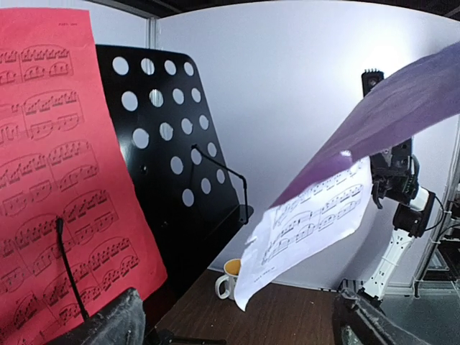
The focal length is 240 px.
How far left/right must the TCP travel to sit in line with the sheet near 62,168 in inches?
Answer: The horizontal offset in the image from the tool tip to the sheet near 62,168 is 5.5 in to the left.
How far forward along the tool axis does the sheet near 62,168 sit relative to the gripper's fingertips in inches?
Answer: In the pointing direction, the distance still to close between the jaws and the sheet near 62,168 is 3.3 in.
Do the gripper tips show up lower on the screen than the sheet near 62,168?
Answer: Yes.
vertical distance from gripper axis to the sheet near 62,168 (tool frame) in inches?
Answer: The up/down offset of the sheet near 62,168 from the tool axis, in the gripper's frame, is 1.2 in up.
